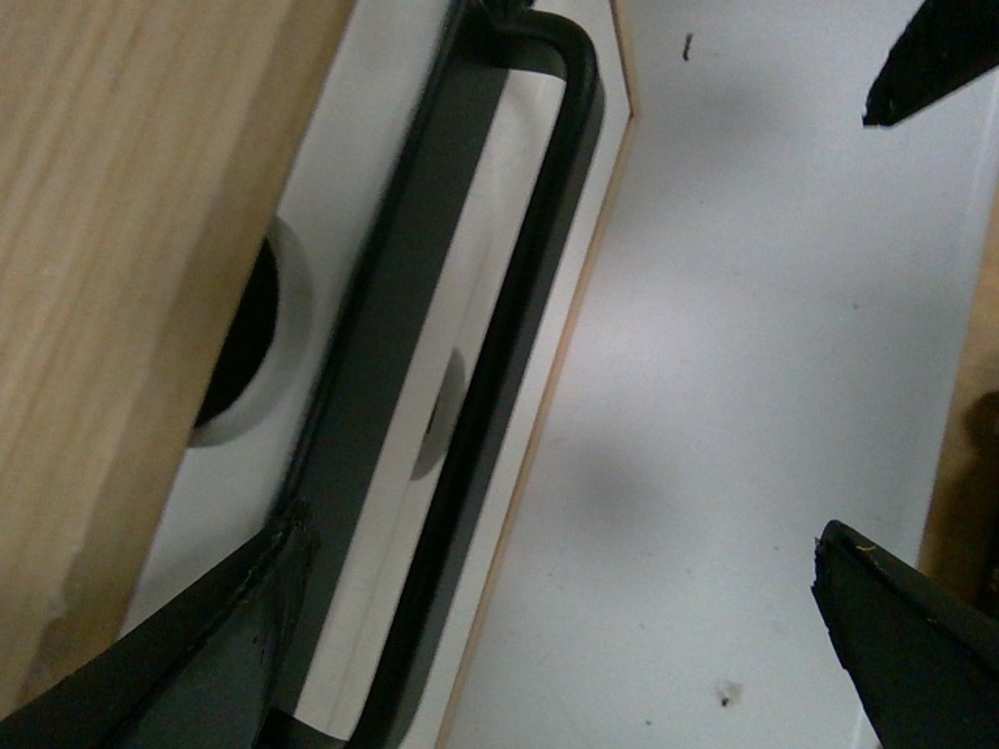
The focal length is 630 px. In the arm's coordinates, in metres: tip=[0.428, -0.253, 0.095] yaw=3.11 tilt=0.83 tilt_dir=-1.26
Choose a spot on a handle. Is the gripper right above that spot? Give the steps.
Handle: pixel (531, 281)
Where the gripper would land: (655, 530)
Offset right in the image: about -0.007 m
Offset up in the image: about 0.047 m
Image right, in the arm's axes = (cos(yaw), sin(yaw)) = (cos(3.11), sin(3.11)) = (-1.000, 0.032)
Image up, in the arm's axes = (-sin(yaw), cos(yaw)) = (-0.032, -1.000)
Move = offset right * image right + offset up * image up = -0.007 * (-1.000, 0.032) + 0.047 * (-0.032, -1.000) = (0.005, -0.047) m
New position = tip + move = (0.428, -0.253) + (0.005, -0.047) = (0.433, -0.300) m
Distance to move = sqrt(0.005^2 + (-0.047)^2) = 0.047 m
Lined up (within 0.02 m)? 0.047 >= 0.02, so no
